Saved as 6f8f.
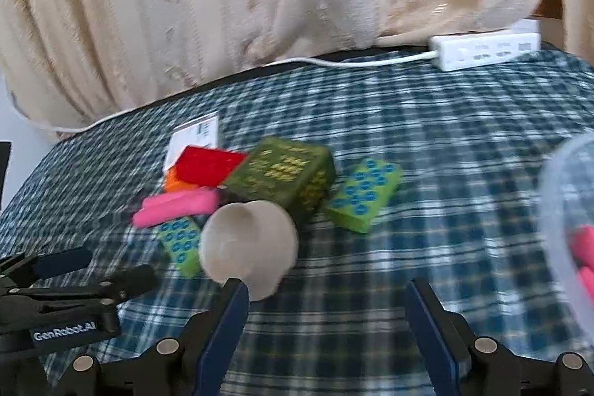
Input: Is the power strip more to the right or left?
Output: right
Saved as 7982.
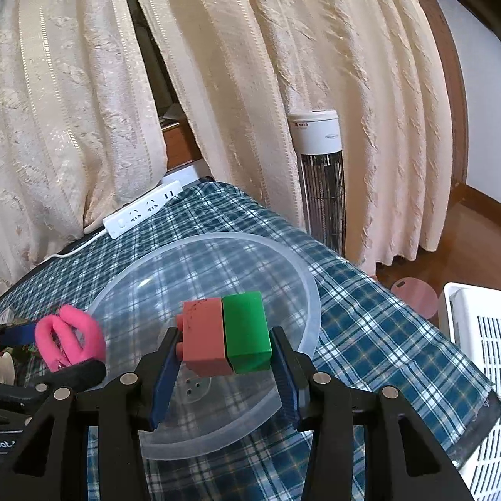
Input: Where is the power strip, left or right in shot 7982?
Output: left
